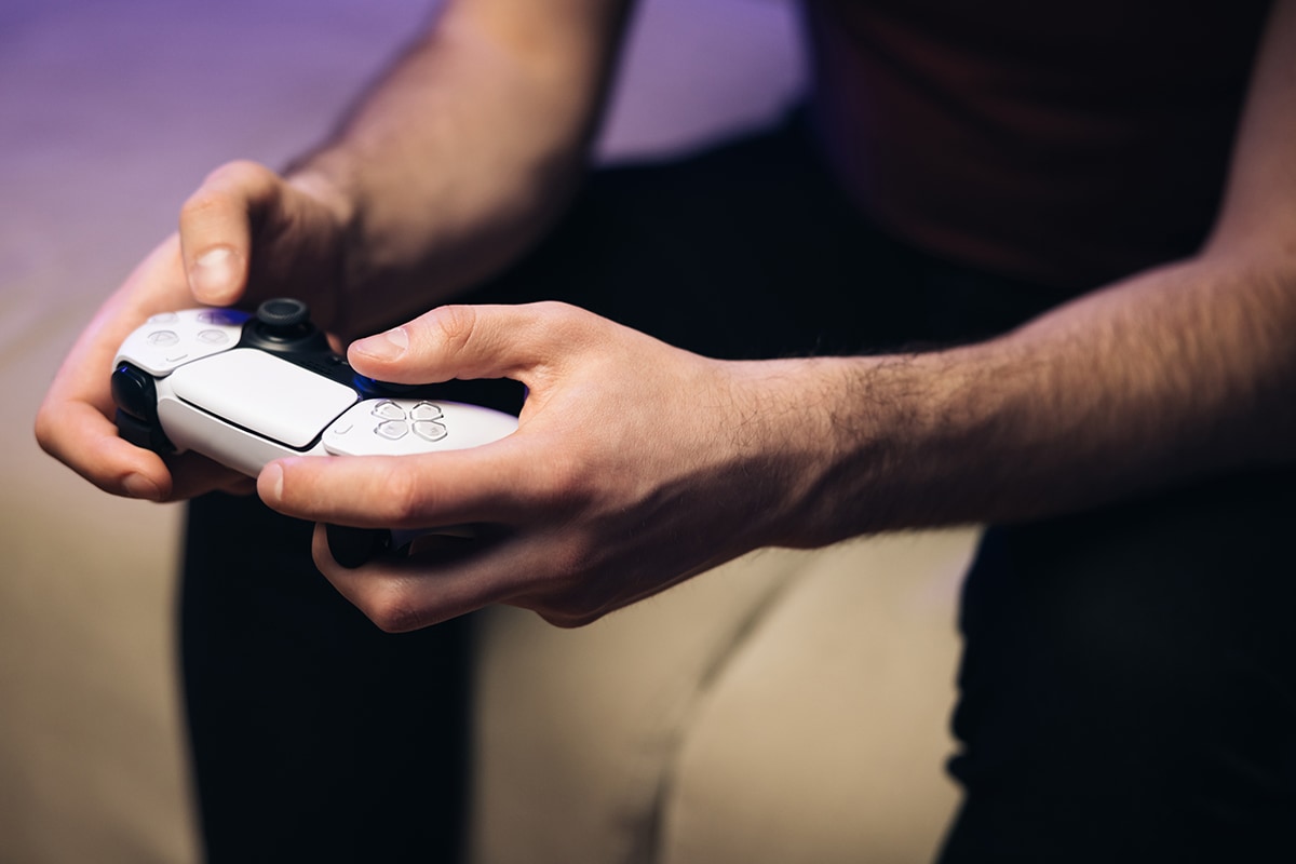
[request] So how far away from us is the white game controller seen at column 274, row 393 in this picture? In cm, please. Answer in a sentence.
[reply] The camera sees the white game controller seen at column 274, row 393 at a depth of 47.7 cm.
